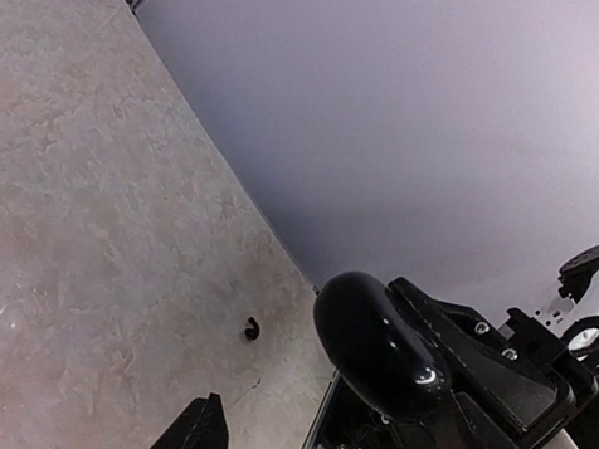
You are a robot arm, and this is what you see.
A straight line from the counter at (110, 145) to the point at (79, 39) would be 181 mm long.
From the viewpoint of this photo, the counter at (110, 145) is 490 mm away.
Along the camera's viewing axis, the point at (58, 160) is 412 mm out.
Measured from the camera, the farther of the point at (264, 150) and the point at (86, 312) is the point at (264, 150).
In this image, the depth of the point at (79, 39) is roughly 526 mm.
